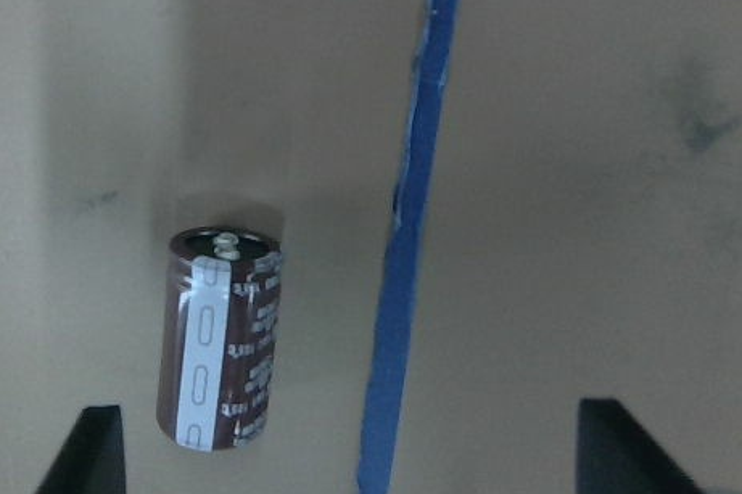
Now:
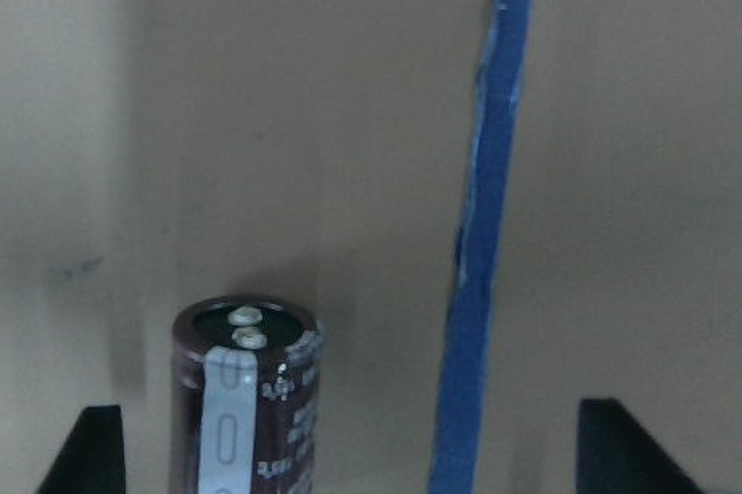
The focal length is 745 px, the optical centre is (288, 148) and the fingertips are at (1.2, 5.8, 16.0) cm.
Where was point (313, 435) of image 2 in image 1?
[273, 333]
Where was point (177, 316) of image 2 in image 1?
[174, 236]
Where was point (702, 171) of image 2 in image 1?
[588, 149]
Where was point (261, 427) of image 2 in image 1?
[232, 317]
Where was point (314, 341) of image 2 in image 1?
[276, 257]
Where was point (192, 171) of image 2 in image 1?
[191, 127]
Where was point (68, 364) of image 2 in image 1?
[87, 274]
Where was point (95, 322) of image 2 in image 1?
[110, 242]
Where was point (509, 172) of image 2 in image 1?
[436, 142]
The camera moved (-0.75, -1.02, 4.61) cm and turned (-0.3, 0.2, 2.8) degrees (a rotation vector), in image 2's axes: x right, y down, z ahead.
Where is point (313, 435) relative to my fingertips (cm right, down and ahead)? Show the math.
Match in image 1: (273, 333)
Lens distortion: small
Corrected for the turn = (273, 333) rotated by (0.3, -0.2, -2.8) degrees = (279, 329)
Shift in y = 329 − 435 = -106 px
Pixels from centre = 329 − 148 = 181 px
Depth = (focal length × move down − pixels from centre × move ahead) ÷ shift = (745 × (-1.02) − 181 × 4.61) ÷ (-106) = (-759.9 − 834.41) ÷ (-106) = -1594.31 ÷ (-106) = 15.0 cm
Right of the camera = (x − centre x) × depth ÷ focal length = (313 − 288) × 15.0 ÷ 745 = 0.5 cm
Down from the camera = (y − centre y) × depth ÷ focal length = (435 − 148) × 15.0 ÷ 745 = 5.8 cm
From the fingertips = (right, down, depth) − fingertips = (0.5, 5.8, 15.0) − (1.2, 5.8, 16.0) = (-0.7, 0.0, -1.0) cm
Between the fingers? yes
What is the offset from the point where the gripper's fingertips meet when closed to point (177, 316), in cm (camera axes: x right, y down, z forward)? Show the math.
Match in image 1: (174, 236)
Lens distortion: small
Corrected for the turn = (174, 236) rotated by (0.3, -0.2, -2.8) degrees = (176, 238)
Shift in y = 238 − 316 = -78 px
Pixels from centre = 238 − 148 = 90 px
Depth = (focal length × move down − pixels from centre × move ahead) ÷ shift = (745 × (-1.02) − 90 × 4.61) ÷ (-78) = (-759.9 − 414.9) ÷ (-78) = -1174.8 ÷ (-78) = 15.1 cm
Right of the camera = (x − centre x) × depth ÷ focal length = (177 − 288) × 15.1 ÷ 745 = -2.2 cm
Down from the camera = (y − centre y) × depth ÷ focal length = (316 − 148) × 15.1 ÷ 745 = 3.4 cm
From the fingertips = (right, down, depth) − fingertips = (-2.2, 3.4, 15.1) − (1.2, 5.8, 16.0) = (-3.4, -2.4, -0.9) cm
Between the fingers? no
